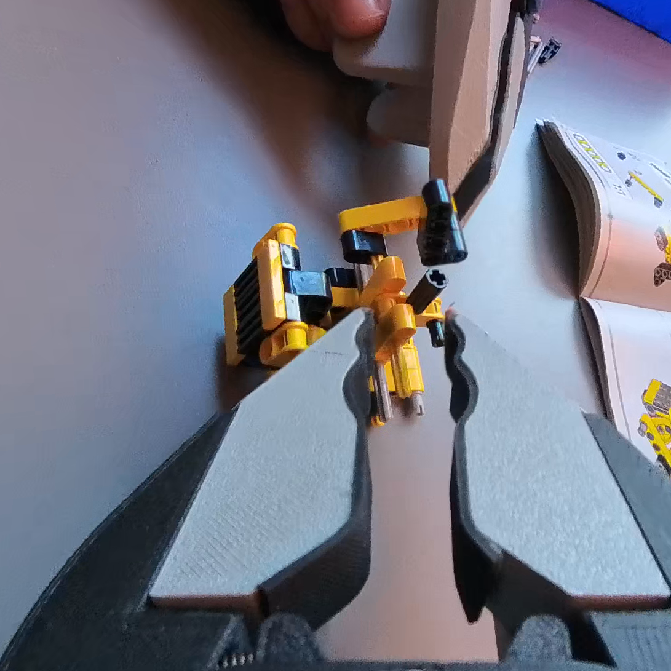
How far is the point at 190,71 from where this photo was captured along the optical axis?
222mm

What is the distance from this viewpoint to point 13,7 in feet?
0.70

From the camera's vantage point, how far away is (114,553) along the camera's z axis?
7.3 centimetres

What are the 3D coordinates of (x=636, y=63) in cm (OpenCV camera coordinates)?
(22.6, -19.9, 34.4)

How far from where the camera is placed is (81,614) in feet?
0.21

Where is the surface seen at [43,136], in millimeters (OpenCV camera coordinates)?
(-94, -65, 190)

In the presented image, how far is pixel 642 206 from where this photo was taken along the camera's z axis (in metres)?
0.22

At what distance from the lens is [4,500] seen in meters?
0.14

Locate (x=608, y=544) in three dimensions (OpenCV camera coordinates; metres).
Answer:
(0.039, 0.030, 0.063)

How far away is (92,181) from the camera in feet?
0.61

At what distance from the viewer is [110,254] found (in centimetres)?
17.5

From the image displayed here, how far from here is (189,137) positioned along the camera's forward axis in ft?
0.68
